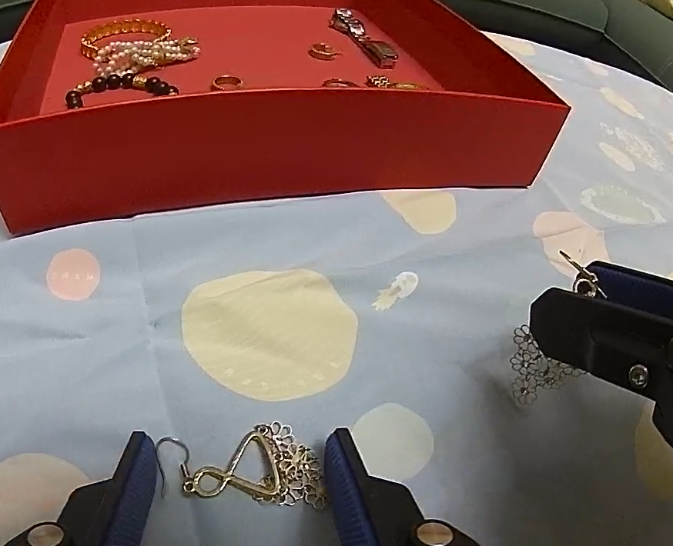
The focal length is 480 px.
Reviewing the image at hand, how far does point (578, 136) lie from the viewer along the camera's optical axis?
29.0 cm

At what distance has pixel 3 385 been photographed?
0.114 metres

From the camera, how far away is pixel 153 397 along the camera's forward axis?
12.4cm

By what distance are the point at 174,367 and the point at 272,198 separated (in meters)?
0.080

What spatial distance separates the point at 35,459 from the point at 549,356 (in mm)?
141

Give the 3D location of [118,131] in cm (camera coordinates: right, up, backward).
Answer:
(-6.6, 4.7, -13.5)

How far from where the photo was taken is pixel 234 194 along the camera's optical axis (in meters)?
0.175

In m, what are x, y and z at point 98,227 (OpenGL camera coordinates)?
(-0.085, 0.018, -0.157)

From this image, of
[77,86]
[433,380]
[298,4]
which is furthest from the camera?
[298,4]

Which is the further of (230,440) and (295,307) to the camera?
(295,307)

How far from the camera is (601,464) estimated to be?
137 millimetres

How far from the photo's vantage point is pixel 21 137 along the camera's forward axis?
12.1cm

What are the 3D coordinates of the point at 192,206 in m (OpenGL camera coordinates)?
(-0.053, 0.026, -0.172)

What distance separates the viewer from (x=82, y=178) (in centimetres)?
14.3

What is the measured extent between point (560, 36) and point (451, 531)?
1.228 meters

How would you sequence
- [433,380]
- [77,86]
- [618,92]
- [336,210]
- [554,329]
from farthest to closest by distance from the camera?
[618,92] > [77,86] > [336,210] > [433,380] > [554,329]

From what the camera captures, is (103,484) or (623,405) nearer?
(103,484)

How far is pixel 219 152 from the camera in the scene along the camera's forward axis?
15.7 cm

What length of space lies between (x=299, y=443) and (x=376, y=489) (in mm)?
37

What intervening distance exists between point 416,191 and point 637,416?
5.11 inches

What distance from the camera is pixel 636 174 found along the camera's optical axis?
281 millimetres

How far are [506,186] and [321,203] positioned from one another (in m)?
0.099

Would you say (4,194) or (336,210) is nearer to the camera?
(4,194)
